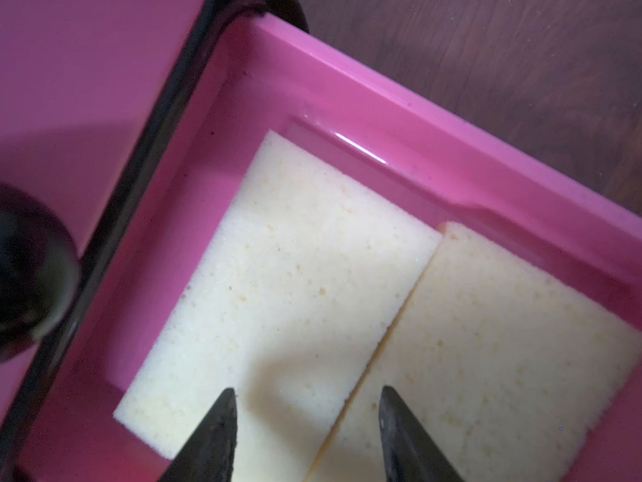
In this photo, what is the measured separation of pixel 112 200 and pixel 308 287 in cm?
6.3

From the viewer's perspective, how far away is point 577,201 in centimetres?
8.8

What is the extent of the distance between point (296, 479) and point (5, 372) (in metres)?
0.092

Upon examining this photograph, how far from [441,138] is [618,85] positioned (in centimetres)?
13.0

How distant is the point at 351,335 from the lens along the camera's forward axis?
0.335 feet

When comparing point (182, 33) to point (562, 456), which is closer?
point (182, 33)

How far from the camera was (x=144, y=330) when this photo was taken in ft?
0.398

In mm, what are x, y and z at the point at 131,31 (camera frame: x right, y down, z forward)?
(-42, -43, 62)

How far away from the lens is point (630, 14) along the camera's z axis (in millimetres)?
154

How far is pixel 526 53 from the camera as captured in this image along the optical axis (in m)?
0.166

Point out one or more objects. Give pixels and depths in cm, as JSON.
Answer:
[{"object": "pink plastic drawer", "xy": [467, 177], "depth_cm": 10.5}]

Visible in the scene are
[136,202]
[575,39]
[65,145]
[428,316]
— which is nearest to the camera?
[65,145]

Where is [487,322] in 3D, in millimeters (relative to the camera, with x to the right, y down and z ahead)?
(57, 26, 101)

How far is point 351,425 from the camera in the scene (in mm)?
101

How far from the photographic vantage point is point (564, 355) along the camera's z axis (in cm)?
9.9

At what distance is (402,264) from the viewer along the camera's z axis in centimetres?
10.3

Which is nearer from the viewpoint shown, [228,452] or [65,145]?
[65,145]

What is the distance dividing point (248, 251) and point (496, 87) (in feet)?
0.540
